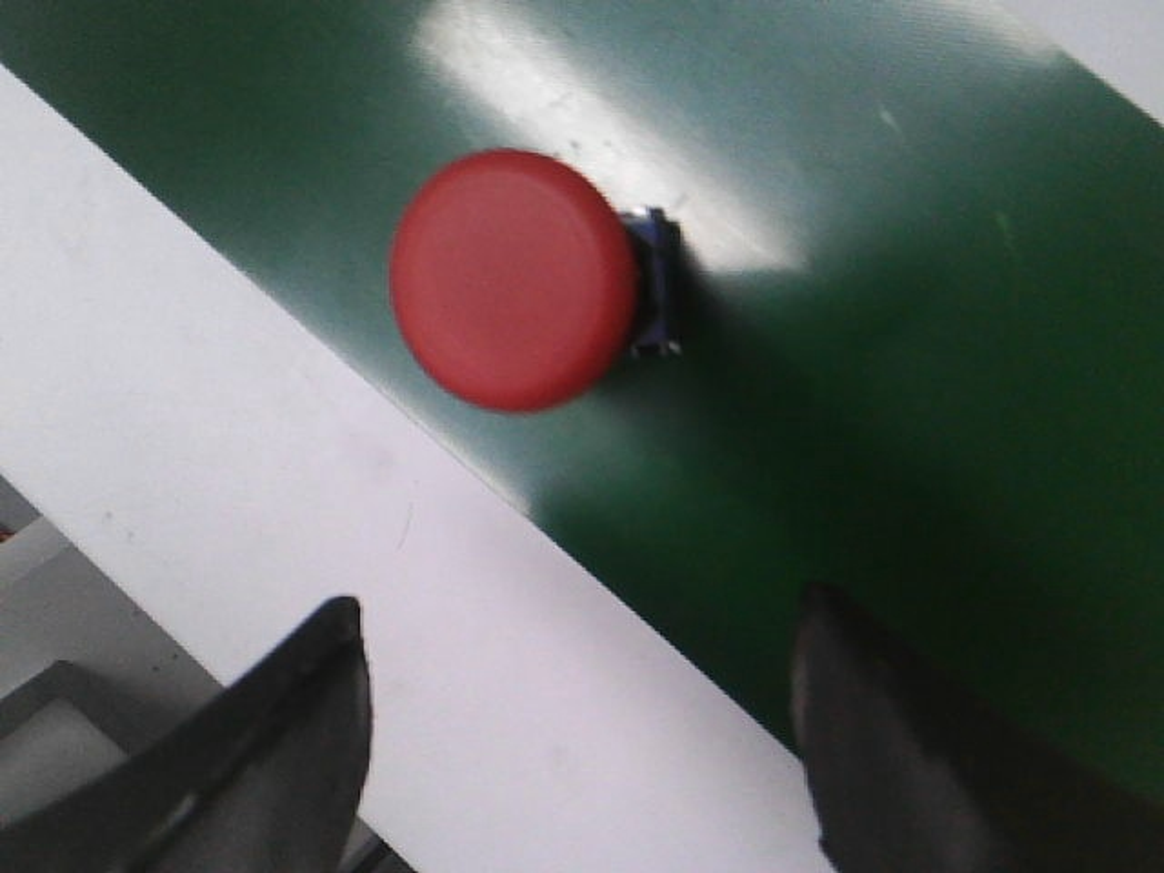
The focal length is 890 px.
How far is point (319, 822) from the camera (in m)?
0.094
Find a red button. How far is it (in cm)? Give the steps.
Location: (511, 264)
Endpoints: (421, 190), (603, 372)
Apparent size = √((603 - 421)² + (372 - 190)²) = 257 px
True size ≈ 3.9 cm
Distance from the camera = focal length × true size / apparent size = 890 × 3.9 / 257 = 13.5 cm
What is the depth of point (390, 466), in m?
0.293
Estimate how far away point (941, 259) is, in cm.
18.5
